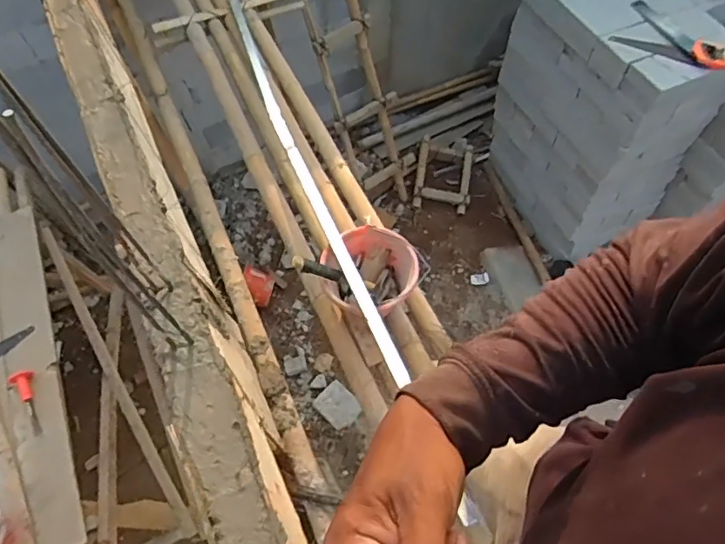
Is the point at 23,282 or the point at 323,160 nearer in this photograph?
the point at 323,160

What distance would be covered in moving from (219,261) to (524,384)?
1.40m

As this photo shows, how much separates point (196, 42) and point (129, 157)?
4.274ft

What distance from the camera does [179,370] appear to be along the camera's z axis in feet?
2.84

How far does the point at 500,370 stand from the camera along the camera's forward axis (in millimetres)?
351

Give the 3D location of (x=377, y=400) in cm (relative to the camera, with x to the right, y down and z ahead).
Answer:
(4.0, 33.4, 142.7)

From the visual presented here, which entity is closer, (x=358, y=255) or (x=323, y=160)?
(x=358, y=255)

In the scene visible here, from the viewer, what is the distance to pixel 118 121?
3.678ft

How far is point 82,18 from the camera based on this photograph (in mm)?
1318

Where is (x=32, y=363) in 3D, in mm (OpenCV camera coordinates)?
(-1222, 341, 2032)

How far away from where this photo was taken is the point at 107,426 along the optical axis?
2321 millimetres

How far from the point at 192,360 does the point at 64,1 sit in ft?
3.49

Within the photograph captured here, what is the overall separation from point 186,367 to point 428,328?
0.76m

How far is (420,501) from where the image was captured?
28.2 centimetres

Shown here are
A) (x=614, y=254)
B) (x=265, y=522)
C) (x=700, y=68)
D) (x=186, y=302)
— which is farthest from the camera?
(x=700, y=68)

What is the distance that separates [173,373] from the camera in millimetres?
863

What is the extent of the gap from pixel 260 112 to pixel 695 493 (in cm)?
181.6

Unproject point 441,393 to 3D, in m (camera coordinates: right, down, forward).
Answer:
(0.049, 0.075, 0.339)

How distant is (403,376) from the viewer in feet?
3.98

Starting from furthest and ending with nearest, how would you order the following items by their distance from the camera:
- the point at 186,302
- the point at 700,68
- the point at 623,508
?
the point at 700,68 → the point at 186,302 → the point at 623,508

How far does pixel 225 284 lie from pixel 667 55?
2094mm

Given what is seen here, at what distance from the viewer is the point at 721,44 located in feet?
7.65

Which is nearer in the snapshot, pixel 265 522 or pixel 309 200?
pixel 265 522
